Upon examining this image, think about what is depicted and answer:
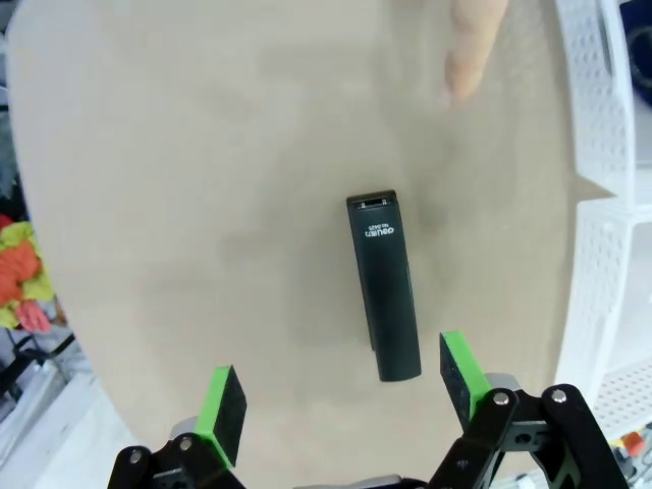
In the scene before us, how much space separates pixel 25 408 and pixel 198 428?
5.707 ft

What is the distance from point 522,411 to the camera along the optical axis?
89mm

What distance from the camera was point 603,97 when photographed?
16.4cm

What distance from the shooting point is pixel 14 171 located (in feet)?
3.202

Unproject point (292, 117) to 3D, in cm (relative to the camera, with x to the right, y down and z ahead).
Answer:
(-2.1, -8.3, 22.2)

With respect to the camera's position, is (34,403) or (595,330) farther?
(34,403)

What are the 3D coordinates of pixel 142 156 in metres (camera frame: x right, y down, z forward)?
(-0.129, -0.065, 0.231)

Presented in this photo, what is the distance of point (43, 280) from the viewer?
1.048 metres

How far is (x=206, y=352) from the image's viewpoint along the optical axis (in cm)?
28.4

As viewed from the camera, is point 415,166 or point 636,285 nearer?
point 415,166

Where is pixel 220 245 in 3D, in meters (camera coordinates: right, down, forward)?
(-0.074, -0.004, 0.252)

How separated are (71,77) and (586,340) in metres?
0.436

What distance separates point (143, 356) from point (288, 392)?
5.20 inches

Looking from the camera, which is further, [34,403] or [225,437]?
[34,403]

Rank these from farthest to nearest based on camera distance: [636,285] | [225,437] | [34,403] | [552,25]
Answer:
[34,403]
[636,285]
[552,25]
[225,437]

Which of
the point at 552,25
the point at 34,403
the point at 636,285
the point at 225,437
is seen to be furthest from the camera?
the point at 34,403

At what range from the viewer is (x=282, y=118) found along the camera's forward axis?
0.222 m

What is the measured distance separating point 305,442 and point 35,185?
0.335 meters

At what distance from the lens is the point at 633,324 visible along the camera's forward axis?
10.53 inches

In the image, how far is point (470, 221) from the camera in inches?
9.51

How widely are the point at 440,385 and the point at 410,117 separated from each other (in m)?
0.215

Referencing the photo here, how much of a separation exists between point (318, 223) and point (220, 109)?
0.326 feet

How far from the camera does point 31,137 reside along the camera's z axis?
0.223 meters
